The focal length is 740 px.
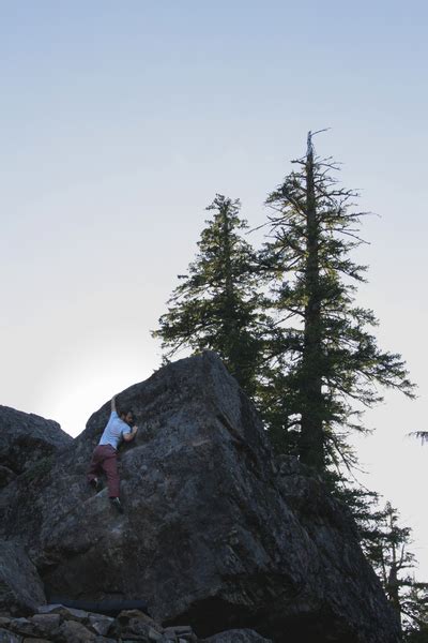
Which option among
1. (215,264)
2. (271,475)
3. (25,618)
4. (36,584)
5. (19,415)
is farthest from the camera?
(215,264)

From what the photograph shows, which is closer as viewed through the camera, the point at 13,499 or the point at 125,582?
the point at 125,582

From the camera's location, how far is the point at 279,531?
13.8m

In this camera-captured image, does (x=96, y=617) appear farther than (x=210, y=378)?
No

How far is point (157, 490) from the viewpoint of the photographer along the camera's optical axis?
1302cm

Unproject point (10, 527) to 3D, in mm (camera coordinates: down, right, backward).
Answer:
(4017, -3975, -14414)

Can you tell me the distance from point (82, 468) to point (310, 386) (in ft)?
35.7

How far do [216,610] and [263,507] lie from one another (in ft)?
6.79

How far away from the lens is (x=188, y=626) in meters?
11.7

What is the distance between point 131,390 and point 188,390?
56.6 inches

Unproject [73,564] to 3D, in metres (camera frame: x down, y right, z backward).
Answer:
(4.26, -2.47, -12.98)

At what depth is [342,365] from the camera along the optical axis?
24469 millimetres

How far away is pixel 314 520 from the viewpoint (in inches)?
626

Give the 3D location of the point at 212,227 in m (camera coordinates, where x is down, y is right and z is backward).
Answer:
(-3.71, -0.06, -29.31)

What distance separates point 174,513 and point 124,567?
4.11 feet

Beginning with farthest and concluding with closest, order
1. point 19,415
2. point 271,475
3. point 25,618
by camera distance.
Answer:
point 19,415 → point 271,475 → point 25,618

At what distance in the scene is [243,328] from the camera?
87.5 ft

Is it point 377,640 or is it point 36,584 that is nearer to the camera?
point 36,584

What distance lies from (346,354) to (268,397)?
3.02 metres

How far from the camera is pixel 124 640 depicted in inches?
418

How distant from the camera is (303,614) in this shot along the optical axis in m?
14.0

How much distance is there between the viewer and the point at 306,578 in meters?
13.8

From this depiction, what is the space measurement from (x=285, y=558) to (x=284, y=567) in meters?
0.19
